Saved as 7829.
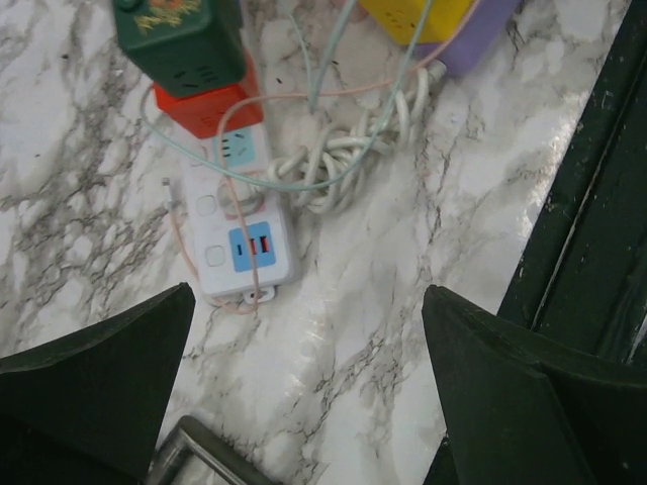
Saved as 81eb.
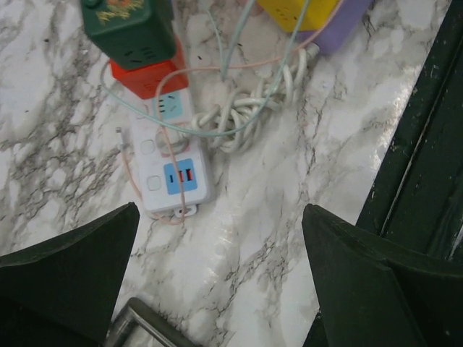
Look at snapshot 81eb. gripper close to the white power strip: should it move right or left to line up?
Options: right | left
left
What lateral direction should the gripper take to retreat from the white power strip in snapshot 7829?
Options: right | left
right
